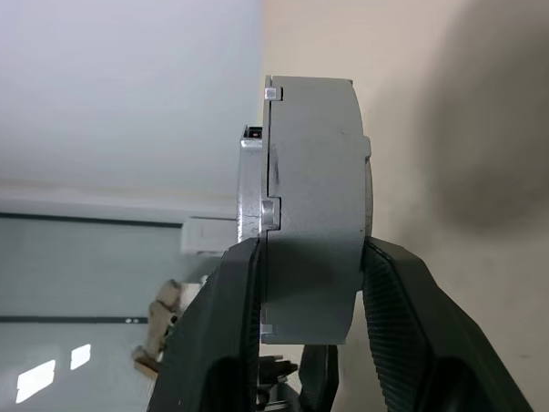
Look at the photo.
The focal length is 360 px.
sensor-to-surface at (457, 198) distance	6.2 in.
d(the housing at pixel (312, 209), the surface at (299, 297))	1.0 in.
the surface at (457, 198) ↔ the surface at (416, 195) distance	1.2 in.
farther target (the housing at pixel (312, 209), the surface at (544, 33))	The surface at (544, 33).
